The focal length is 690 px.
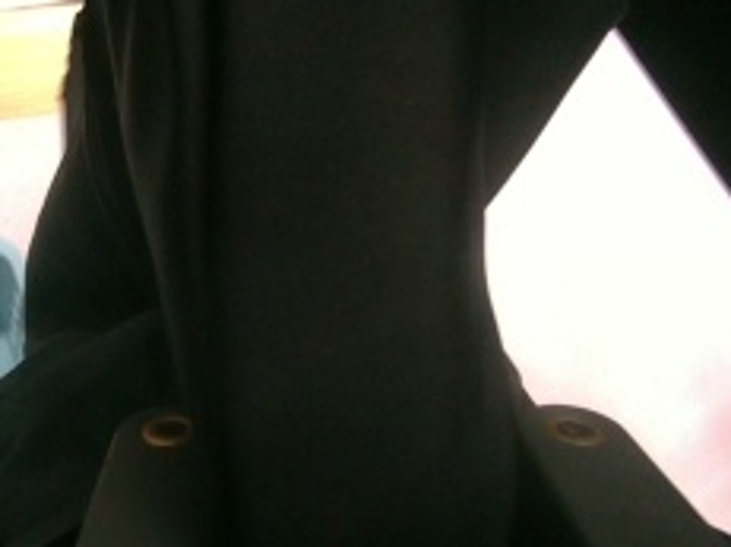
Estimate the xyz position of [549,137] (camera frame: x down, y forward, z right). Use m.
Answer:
(-0.114, 0.603, 0.150)

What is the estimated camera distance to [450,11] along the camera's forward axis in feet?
0.21

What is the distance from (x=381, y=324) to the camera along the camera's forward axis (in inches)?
2.50

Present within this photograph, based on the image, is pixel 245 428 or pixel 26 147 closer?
pixel 245 428

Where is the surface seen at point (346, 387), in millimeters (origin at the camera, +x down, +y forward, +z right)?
(10, 62, -2)

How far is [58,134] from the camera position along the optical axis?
0.40m

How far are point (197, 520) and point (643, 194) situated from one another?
2.047 feet

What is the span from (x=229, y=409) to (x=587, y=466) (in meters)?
0.04

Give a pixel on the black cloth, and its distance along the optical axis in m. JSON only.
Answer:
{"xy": [330, 295], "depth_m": 0.063}

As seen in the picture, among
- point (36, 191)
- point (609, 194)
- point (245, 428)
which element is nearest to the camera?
point (245, 428)

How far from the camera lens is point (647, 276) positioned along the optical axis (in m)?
0.58

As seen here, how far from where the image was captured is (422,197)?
65 mm

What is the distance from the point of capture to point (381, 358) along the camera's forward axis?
63mm

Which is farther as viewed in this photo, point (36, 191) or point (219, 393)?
point (36, 191)

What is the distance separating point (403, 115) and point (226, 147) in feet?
0.05

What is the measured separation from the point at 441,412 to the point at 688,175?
0.67 metres

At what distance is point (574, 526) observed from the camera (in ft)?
0.21

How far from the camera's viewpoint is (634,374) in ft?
1.74
